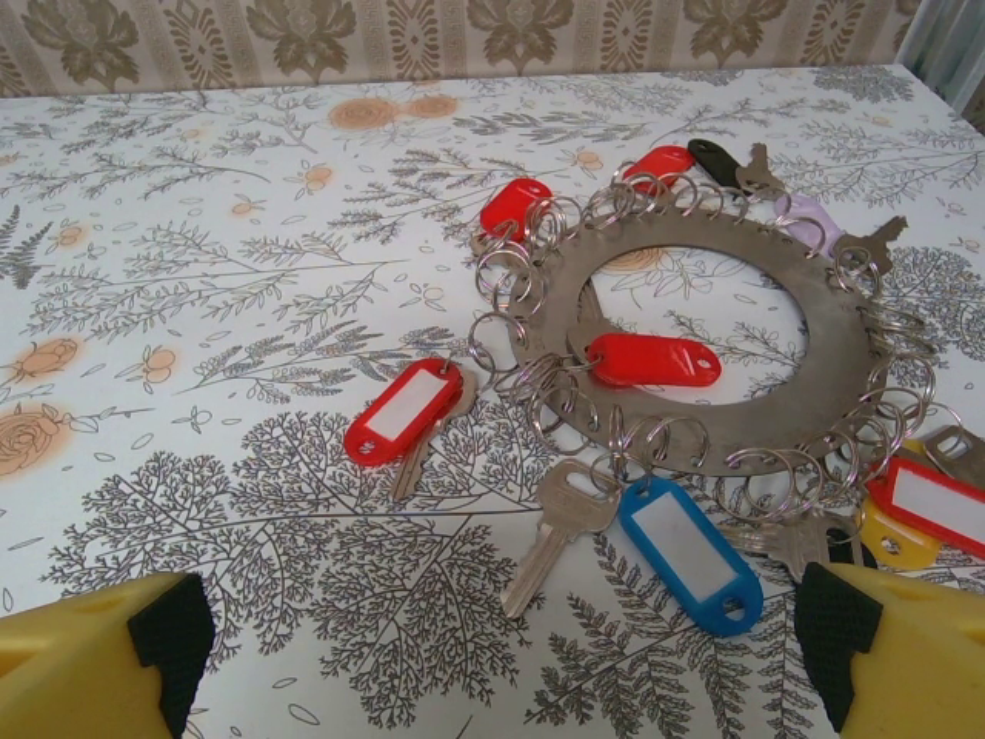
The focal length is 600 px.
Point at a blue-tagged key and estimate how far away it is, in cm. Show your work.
Pixel: (688, 550)
Opposite edges: (630, 485), (750, 629)
Size in the image = √((750 − 630)² + (629 − 485)²) = 187 px
Actual size ≈ 5.0 cm
Distance from the camera = focal length × actual size ÷ size in the image = 600 × 5.0 ÷ 187 = 16.0 cm
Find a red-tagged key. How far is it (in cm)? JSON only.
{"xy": [404, 413], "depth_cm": 20.4}
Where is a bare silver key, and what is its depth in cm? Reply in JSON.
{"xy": [557, 531], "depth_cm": 17.8}
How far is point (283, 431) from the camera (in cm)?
20.4
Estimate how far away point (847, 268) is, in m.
0.253
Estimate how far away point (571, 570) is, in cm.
17.1
